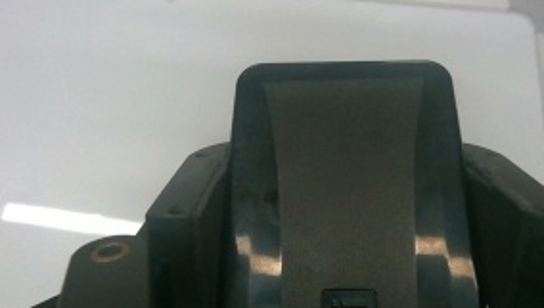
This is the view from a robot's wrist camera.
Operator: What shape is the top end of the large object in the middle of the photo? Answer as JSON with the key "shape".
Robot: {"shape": "rounded rectangle"}
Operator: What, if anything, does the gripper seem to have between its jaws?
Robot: A dark object with glossy sides and a matte strip down the middle appears to be between the jaws.
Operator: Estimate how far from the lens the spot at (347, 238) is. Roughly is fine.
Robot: 0.08 metres.
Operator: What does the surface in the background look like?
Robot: It is a smooth, pale surface with a bright streak of reflected light on it.
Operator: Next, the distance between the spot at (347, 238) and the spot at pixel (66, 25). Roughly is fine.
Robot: 0.13 metres.
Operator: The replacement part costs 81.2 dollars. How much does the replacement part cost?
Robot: 81.2 dollars
